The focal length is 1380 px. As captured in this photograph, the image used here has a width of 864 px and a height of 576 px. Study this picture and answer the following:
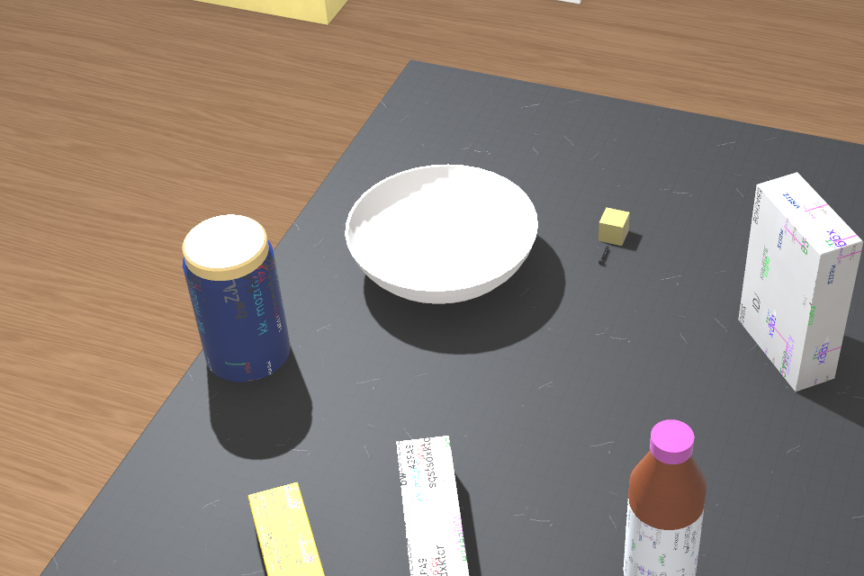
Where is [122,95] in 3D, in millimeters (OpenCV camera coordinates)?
(-731, -454, 3263)

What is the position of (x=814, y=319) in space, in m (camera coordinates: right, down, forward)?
(0.322, 0.027, 1.163)

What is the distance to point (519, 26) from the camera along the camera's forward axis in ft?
11.092

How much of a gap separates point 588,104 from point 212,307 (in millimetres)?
552

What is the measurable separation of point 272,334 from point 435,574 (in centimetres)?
29.6

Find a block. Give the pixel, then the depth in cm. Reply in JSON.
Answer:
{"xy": [614, 226], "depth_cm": 136.2}

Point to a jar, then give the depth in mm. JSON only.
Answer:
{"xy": [236, 298], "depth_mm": 1190}

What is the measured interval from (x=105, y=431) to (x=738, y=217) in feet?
4.795

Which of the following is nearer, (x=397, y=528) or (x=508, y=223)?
(x=397, y=528)

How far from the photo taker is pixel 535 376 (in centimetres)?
125.4

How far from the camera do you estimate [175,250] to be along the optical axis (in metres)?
2.849

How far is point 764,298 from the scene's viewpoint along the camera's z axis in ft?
4.024

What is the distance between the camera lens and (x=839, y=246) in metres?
1.116

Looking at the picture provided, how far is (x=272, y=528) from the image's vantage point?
43.32 inches

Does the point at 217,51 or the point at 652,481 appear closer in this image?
the point at 652,481

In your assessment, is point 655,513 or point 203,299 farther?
point 203,299

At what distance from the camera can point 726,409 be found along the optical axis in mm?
1213

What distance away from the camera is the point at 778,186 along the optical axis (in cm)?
117.4

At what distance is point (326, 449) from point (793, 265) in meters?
0.429
